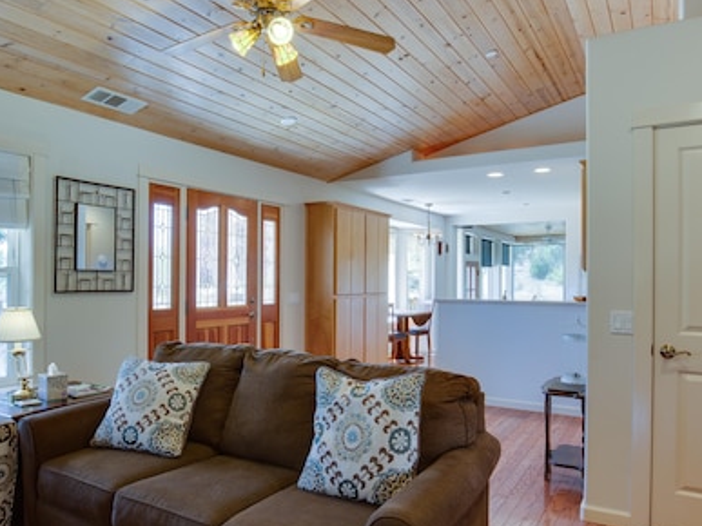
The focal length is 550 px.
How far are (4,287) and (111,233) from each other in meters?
0.79

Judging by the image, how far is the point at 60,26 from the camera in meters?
2.95

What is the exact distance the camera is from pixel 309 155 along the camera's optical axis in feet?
18.0

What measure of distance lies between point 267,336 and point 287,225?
3.87 feet

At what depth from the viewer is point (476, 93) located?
4.69m

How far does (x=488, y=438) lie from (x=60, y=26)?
2.96m

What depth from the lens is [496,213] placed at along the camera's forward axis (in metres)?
8.91

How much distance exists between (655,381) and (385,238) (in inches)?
181

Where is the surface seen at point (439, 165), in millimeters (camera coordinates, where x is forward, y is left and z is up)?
(5773, -911, 993)

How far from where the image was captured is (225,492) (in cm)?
196

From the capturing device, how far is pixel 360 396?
204cm

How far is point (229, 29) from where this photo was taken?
2338 mm

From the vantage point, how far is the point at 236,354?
2651mm

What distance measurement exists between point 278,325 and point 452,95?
110 inches

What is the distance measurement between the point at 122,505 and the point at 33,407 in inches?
40.1

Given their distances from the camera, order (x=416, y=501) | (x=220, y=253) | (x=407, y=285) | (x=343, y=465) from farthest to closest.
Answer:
(x=407, y=285) → (x=220, y=253) → (x=343, y=465) → (x=416, y=501)

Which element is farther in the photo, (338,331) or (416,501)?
(338,331)

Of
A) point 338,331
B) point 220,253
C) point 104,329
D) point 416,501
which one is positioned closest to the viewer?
point 416,501

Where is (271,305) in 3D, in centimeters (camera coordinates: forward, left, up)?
(559, 82, -44)

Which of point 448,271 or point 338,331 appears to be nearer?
point 338,331

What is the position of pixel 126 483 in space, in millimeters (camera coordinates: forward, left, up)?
(2071, 864, -847)

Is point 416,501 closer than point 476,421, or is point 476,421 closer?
point 416,501

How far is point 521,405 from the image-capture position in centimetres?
498
